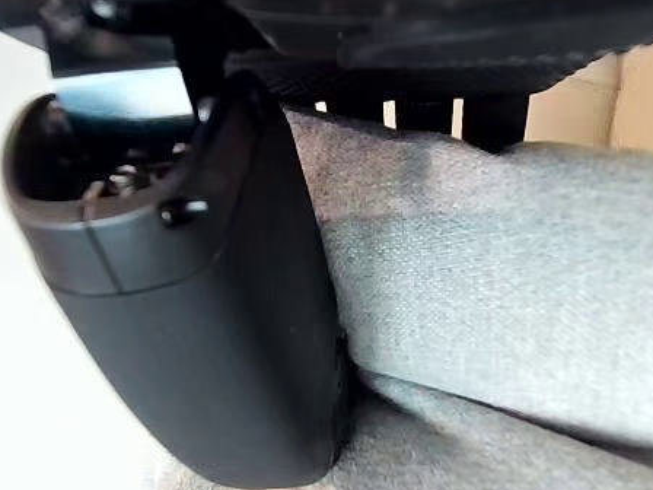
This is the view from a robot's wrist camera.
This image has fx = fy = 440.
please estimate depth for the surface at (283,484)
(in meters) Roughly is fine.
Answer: 0.09 meters
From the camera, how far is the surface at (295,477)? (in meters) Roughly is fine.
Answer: 0.08 meters
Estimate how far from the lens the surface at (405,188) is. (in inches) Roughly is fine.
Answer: 3 inches
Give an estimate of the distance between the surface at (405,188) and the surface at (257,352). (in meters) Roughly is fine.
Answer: 0.04 meters
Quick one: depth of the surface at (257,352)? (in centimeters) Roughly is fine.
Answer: 6 centimeters
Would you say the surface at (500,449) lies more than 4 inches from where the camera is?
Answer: no
